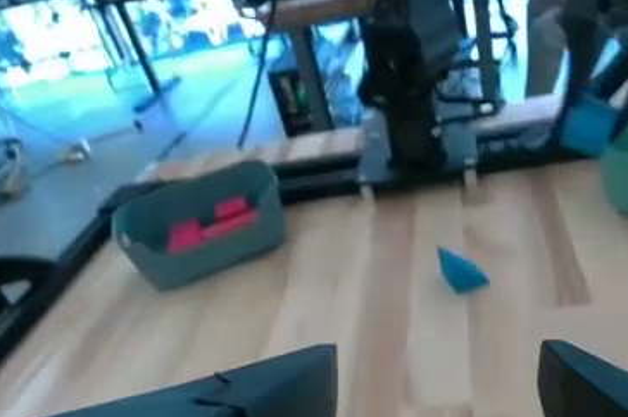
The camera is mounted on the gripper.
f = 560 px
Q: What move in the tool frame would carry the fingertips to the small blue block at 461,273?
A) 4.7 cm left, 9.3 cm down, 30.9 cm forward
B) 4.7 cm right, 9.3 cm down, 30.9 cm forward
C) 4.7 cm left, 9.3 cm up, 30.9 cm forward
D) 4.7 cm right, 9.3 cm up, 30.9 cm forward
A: B
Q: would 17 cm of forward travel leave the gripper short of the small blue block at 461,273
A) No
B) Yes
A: B
